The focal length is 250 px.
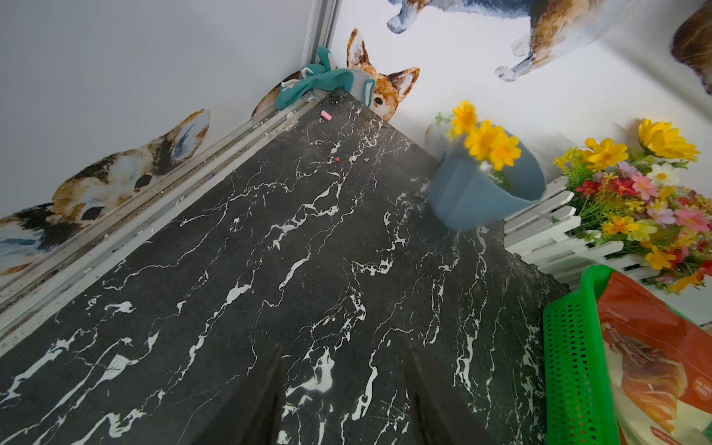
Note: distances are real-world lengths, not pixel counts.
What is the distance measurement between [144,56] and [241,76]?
151 millimetres

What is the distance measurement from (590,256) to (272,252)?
19.04 inches

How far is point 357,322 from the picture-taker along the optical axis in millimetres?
306

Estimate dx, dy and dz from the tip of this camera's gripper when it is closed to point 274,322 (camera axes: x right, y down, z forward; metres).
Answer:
(-0.082, 0.058, 0.181)

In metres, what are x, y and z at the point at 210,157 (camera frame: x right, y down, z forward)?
(-0.215, -0.088, 0.387)

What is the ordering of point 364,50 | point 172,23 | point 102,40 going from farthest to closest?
point 364,50
point 172,23
point 102,40

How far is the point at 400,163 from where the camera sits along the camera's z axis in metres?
0.466

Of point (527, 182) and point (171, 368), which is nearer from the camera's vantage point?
point (171, 368)

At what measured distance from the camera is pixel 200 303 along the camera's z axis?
26.1 cm

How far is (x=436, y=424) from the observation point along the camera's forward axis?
70 mm

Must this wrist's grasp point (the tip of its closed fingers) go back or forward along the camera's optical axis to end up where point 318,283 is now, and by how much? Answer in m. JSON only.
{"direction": "forward", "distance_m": 0.217}

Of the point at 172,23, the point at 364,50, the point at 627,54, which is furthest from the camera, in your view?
the point at 364,50

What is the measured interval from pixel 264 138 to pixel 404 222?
255 millimetres

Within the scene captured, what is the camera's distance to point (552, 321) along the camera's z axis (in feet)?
1.235

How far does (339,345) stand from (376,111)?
43.7cm

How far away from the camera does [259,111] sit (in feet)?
1.536

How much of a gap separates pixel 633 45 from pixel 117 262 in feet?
2.105

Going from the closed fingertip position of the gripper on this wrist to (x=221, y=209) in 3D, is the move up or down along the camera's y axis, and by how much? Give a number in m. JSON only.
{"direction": "up", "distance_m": 0.059}

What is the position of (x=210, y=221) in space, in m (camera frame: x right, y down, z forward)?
(-0.167, 0.005, 0.303)

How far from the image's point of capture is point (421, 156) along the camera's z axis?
0.496m

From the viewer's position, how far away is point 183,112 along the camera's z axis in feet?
1.046

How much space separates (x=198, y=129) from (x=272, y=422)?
384 mm

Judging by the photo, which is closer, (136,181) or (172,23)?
(172,23)

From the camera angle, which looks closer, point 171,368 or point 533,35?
point 171,368

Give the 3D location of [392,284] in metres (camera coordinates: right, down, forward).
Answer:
(0.060, 0.087, 0.345)

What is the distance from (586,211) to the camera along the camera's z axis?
14.08 inches

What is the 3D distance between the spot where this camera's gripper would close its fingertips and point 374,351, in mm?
226
